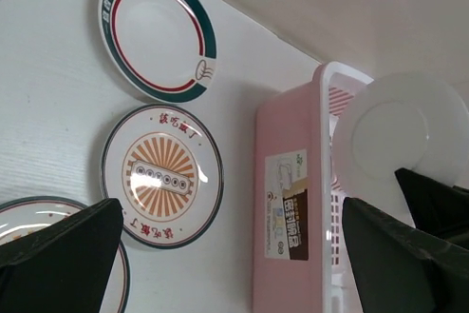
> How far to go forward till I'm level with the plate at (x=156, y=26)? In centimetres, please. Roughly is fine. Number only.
36
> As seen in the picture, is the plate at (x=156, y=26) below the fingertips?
no
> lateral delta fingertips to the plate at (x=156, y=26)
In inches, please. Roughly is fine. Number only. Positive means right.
-4
